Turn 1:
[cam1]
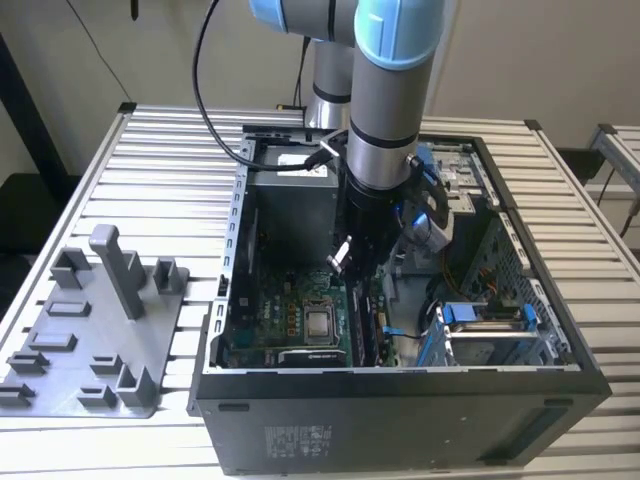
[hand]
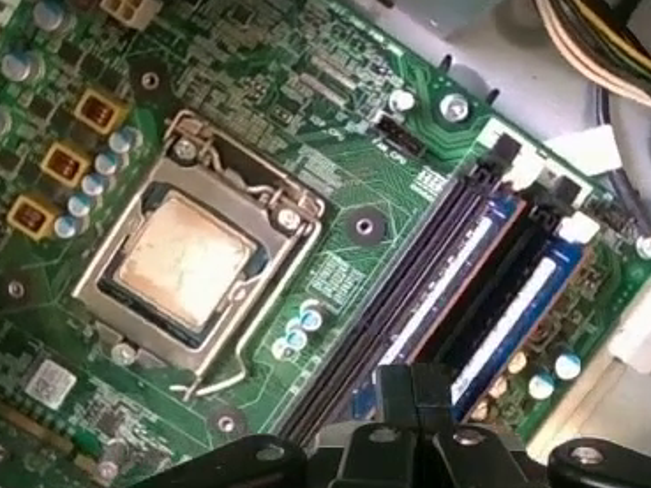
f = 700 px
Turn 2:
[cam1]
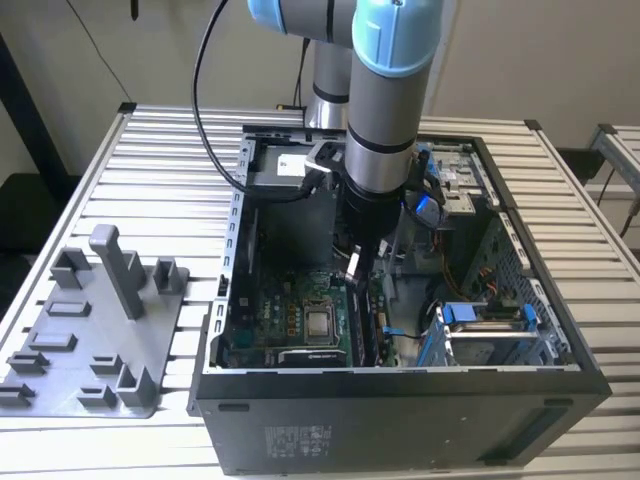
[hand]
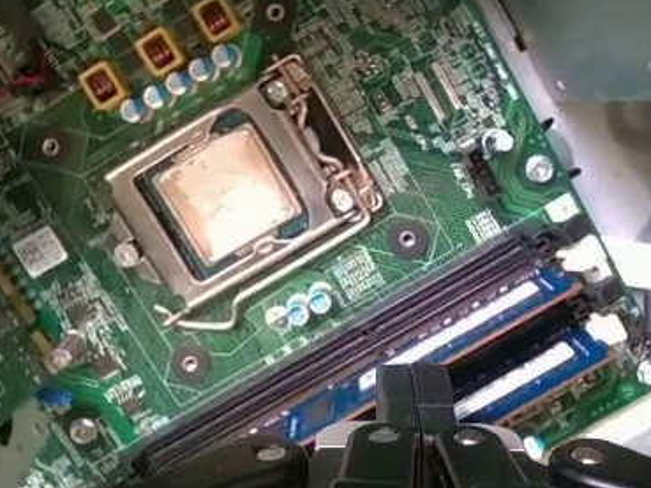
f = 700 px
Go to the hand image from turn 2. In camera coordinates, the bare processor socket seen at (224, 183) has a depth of 0.197 m.
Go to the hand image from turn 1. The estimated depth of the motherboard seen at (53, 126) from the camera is 0.203 m.
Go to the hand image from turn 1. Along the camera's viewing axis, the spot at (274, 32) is 0.196 m out.
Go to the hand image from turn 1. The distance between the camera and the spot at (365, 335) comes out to 0.207 m.
